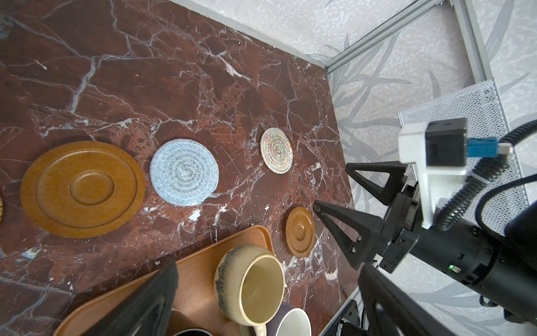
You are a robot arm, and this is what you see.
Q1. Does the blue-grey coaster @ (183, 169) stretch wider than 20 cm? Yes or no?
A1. No

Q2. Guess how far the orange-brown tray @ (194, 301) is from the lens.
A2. 28.9 cm

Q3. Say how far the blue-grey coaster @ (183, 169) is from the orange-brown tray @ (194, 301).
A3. 19.2 cm

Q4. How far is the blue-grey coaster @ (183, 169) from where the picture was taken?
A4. 30.8 cm

